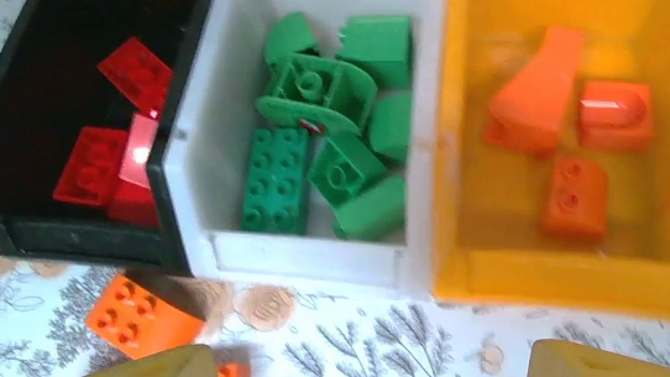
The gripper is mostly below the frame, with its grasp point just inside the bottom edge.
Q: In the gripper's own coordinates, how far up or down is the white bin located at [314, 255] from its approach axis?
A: 5.5 cm down.
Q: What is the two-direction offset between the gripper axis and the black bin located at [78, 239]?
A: 15.3 cm left; 6.4 cm down.
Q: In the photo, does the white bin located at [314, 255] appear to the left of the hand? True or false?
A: True.
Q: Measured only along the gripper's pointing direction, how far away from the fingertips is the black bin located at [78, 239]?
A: 14.9 cm.
